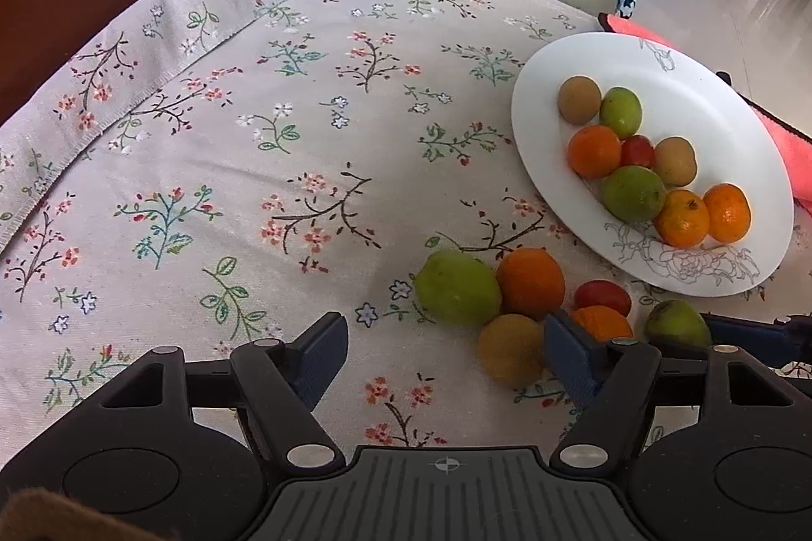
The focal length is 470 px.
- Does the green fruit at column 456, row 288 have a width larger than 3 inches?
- nope
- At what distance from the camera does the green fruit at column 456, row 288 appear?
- 7.2 inches
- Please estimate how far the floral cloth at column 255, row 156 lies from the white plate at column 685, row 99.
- 11.5 inches
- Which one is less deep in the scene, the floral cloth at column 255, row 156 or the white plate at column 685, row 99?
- the floral cloth
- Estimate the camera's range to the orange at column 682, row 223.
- 8.8 inches
